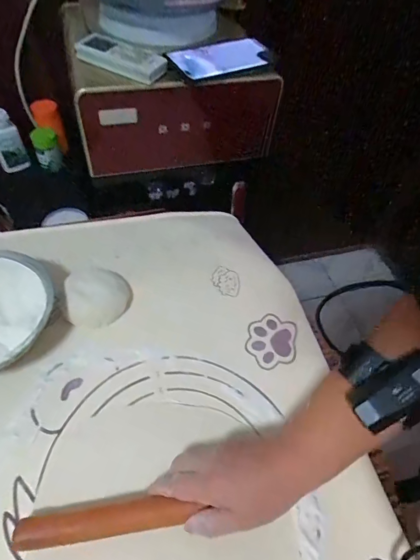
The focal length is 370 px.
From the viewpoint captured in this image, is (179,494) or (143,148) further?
(143,148)

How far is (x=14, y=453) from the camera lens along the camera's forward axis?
1.256 ft

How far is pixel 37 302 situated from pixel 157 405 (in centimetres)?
19.3

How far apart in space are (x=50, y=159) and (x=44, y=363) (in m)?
0.459

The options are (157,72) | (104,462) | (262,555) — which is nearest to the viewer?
(262,555)

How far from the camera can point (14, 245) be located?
535 millimetres

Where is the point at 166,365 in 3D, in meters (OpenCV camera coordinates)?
(-0.054, 0.105, 0.452)

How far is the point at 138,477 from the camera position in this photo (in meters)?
0.392

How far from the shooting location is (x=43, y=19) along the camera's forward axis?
0.626m

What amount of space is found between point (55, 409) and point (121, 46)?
0.463m

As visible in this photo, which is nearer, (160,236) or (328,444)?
(328,444)

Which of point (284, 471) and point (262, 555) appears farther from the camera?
point (262, 555)

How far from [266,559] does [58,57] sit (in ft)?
2.663

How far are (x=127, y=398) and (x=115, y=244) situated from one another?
0.779 feet

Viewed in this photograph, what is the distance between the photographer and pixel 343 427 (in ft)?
1.028

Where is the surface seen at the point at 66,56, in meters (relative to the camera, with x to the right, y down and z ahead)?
(-0.259, -0.403, 0.659)

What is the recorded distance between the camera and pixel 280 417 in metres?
0.421

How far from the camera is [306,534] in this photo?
35.6 centimetres

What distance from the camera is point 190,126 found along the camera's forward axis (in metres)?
0.538

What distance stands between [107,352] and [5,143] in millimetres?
495

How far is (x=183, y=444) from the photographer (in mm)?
411

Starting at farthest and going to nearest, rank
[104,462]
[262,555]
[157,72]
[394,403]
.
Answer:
[157,72], [104,462], [262,555], [394,403]

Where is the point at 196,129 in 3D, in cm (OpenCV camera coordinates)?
(-2.0, -22.5, 54.8)
